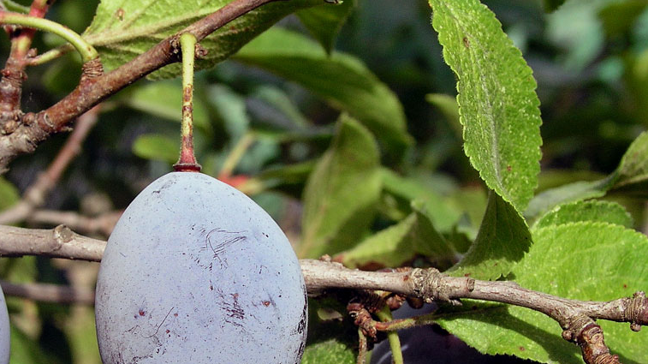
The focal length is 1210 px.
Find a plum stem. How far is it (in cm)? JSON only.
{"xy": [187, 106], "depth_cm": 18.8}
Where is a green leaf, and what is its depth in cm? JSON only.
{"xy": [579, 278], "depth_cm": 20.9}
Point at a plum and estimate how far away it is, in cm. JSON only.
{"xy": [199, 313], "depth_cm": 17.8}
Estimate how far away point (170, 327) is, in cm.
17.8
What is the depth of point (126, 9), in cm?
21.0
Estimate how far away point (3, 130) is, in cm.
20.1
